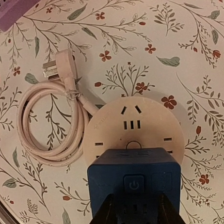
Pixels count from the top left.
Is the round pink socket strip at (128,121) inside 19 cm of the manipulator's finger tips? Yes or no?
Yes
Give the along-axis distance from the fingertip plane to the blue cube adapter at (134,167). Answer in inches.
0.5 in
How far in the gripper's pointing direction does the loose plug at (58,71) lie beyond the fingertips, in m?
0.098 m
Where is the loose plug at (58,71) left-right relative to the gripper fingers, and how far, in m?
0.079 m to the left
